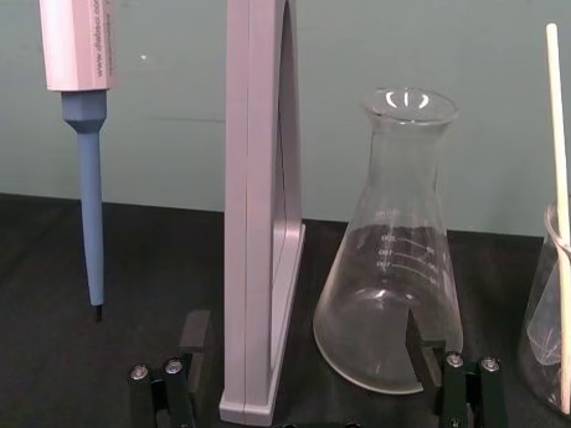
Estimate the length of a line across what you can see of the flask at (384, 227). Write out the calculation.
Physical span ≈ 15.5 cm
Endpoints: (381, 90), (389, 394)
Span in pixels = sqrt((389 - 381)^2 + (394 - 90)^2) = 304 px
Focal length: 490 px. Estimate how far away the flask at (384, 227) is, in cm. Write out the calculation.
Depth = focal length * physical span / span in pixels = 490 * 15.5 / 304 = 25.0 cm
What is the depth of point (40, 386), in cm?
26.5
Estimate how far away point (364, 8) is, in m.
0.570
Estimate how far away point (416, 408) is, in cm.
24.9
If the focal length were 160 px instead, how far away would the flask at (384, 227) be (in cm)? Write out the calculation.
Depth = focal length * physical span / span in pixels = 160 * 15.5 / 304 = 8.2 cm
